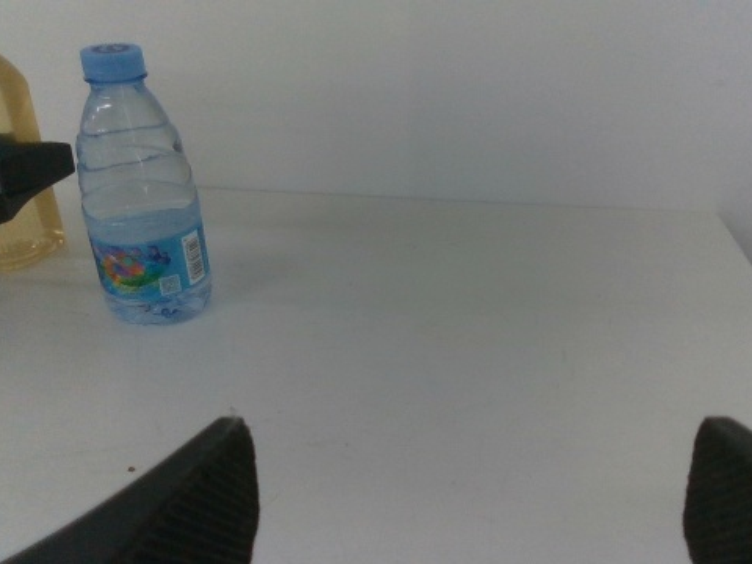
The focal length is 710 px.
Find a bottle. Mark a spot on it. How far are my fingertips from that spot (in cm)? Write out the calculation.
Where the fingertips would meet: at (469, 476), depth: about 11.9 cm
Bottle: at (133, 171), depth: about 39.9 cm
Ahead = object depth - fingertip depth = 39.9 - 11.9 = 28.0 cm
Right of the fingertips: about -17.1 cm
Down from the fingertips: about -9.6 cm
Distance = sqrt(ahead^2 + right^2 + down^2) = sqrt(28.0^2 + (-17.1)^2 + (-9.6)^2) = 34.2 cm
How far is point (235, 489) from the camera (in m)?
0.107
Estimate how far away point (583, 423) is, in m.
0.375
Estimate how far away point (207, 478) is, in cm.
9.6
